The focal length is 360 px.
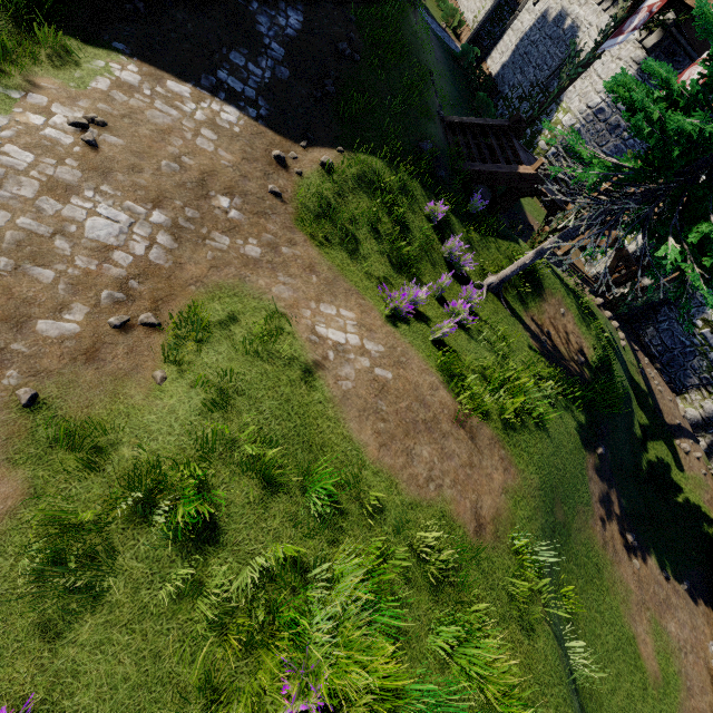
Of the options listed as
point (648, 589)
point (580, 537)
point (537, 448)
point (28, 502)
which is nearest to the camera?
point (28, 502)

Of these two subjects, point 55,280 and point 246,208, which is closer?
point 55,280

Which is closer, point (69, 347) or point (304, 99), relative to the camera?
point (69, 347)

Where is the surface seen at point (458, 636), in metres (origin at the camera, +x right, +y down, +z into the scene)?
(1.25, 3.43, 4.37)

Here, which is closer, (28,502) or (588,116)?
(28,502)

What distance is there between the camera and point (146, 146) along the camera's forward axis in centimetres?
611

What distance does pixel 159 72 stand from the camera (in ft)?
22.7

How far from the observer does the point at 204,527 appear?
12.8 feet

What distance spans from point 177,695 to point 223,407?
9.13ft

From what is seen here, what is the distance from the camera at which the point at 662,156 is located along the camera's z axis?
21.8 ft

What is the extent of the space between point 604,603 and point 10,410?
11.2 metres

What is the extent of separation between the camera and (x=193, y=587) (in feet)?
12.1

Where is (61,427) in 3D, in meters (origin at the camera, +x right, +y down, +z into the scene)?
(-3.17, 0.76, 3.84)

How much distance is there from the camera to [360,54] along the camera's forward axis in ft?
31.0

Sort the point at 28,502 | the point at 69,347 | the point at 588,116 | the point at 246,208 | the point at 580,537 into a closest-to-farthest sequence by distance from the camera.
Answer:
the point at 28,502 → the point at 69,347 → the point at 246,208 → the point at 580,537 → the point at 588,116

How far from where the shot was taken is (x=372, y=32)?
988cm

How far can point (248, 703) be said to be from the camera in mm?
3260

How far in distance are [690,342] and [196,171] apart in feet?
67.2

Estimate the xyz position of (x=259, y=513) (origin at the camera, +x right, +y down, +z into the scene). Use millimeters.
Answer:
(-1134, 1821, 4148)

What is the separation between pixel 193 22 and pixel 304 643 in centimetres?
1114

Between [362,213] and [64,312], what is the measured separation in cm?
597

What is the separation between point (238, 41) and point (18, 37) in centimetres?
402

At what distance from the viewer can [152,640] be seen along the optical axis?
11.1 ft
